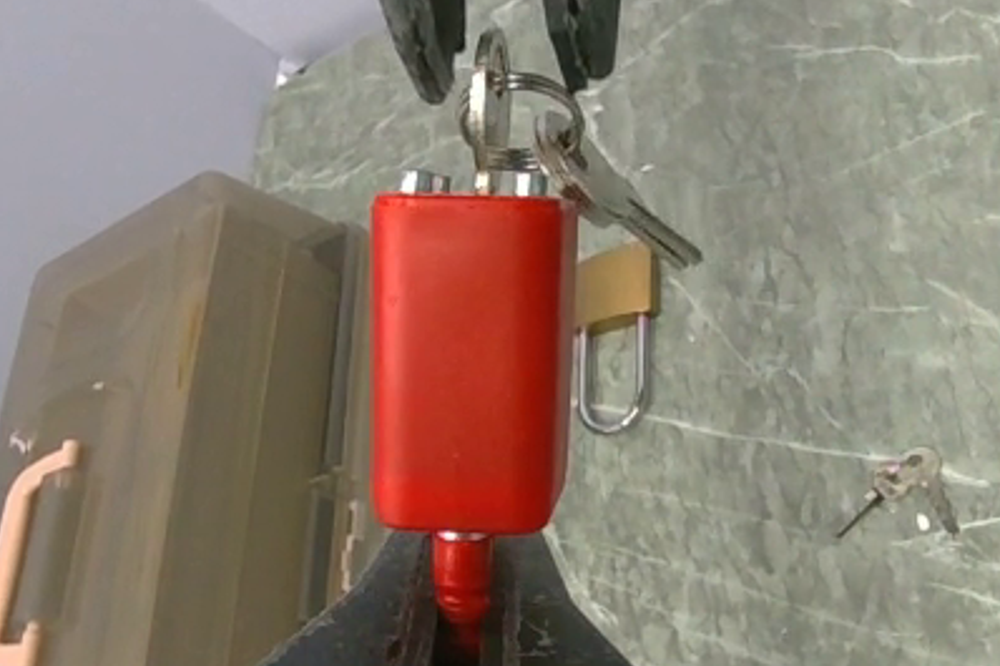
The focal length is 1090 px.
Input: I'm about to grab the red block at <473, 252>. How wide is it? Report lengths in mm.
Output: 18 mm.
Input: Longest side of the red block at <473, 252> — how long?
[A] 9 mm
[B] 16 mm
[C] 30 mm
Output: C
